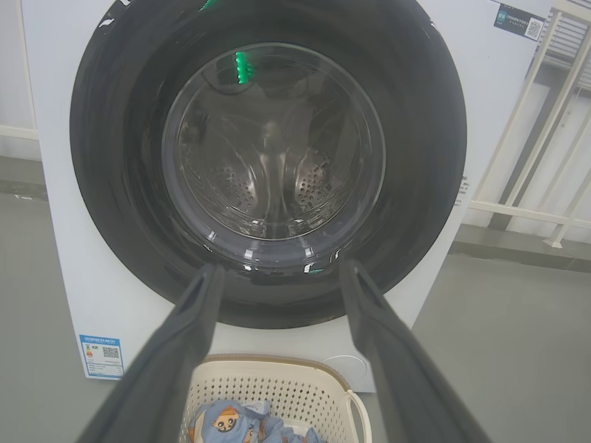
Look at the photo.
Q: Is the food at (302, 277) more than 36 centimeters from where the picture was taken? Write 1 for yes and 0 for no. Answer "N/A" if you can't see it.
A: N/A
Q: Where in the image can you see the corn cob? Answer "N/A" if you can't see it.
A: N/A
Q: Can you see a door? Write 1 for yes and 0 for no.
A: 1
